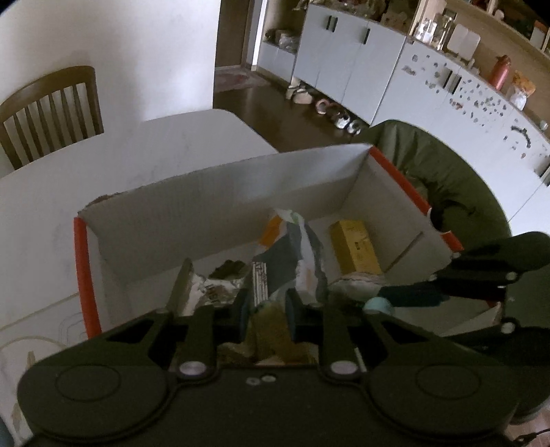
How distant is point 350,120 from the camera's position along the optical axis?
1.90 m

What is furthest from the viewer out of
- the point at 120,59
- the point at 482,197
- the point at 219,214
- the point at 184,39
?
the point at 184,39

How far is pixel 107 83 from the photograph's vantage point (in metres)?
0.75

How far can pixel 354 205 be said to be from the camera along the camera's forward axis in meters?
0.30

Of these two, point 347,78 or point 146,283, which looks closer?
point 146,283

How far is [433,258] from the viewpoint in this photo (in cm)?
21.1

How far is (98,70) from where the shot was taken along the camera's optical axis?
2.225 ft

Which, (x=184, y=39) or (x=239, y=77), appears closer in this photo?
(x=184, y=39)

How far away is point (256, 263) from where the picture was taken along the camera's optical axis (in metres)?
0.22

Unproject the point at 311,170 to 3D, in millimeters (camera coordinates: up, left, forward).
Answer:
(61, -39, 234)

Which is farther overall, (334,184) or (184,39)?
(184,39)

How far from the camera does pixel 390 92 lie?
1456mm

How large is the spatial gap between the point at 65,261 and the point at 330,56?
2.22 metres

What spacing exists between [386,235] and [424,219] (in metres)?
0.06

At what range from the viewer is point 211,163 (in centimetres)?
34.5

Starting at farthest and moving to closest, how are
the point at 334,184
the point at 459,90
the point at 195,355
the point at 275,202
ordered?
the point at 459,90 → the point at 334,184 → the point at 275,202 → the point at 195,355

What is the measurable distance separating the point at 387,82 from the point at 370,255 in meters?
1.76

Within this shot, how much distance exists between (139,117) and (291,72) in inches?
69.02

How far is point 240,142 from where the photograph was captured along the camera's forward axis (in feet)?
1.26

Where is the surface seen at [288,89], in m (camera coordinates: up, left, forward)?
(1.344, -0.162, 2.096)

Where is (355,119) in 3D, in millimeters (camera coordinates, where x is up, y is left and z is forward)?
(949, -693, 1874)

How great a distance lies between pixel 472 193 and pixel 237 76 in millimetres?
2610

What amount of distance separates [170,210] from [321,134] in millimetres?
1931
